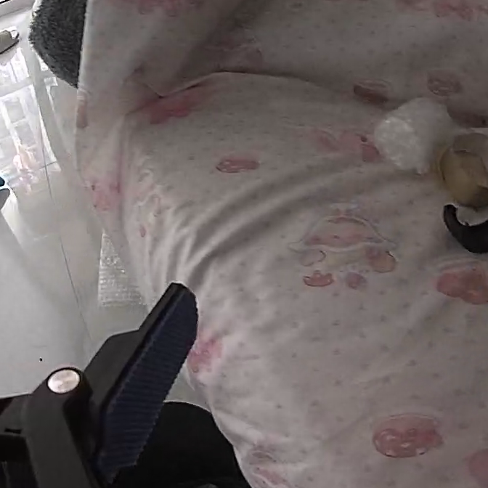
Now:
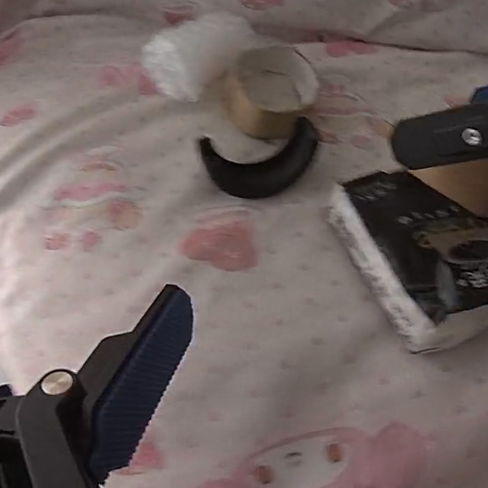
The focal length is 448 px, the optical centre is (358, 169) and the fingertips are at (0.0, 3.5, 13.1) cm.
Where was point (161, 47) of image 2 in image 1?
[399, 127]
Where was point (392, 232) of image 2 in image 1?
out of view
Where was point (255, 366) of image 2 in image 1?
out of view
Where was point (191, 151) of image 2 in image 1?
[422, 213]
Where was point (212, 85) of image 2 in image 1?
[437, 162]
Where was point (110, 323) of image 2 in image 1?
[390, 343]
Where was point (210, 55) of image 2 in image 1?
[435, 138]
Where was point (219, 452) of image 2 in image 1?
[485, 429]
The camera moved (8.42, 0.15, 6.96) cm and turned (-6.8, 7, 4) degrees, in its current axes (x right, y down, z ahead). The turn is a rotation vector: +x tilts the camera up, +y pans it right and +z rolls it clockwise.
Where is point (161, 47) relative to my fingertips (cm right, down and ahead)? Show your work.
Same point in image 1: (399, 127)
Lens distortion: too large to triangulate
Estimated depth ≈ 19.8 cm
Right of the camera ≈ -9.6 cm
Down from the camera ≈ -5.9 cm
Offset = (right, down, depth) - fingertips = (-9.6, -5.9, 19.8) - (0.0, 3.5, 13.1) = (-9.6, -9.4, 6.7) cm
Would the fingertips close on that exact spot? no
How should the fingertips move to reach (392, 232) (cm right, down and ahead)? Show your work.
Same point in image 1: out of view, so can't triangulate
Estimated depth ≈ 15.6 cm
Right of the camera = (x - centre x) × depth / focal length = (392 - 358) × 15.6 / 448 = 1.2 cm
Down from the camera = (y - centre y) × depth / focal length = (232 - 169) × 15.6 / 448 = 2.2 cm
Offset = (right, down, depth) - fingertips = (1.2, 2.2, 15.6) - (0.0, 3.5, 13.1) = (1.2, -1.3, 2.5) cm
Would the fingertips close on that exact spot? no
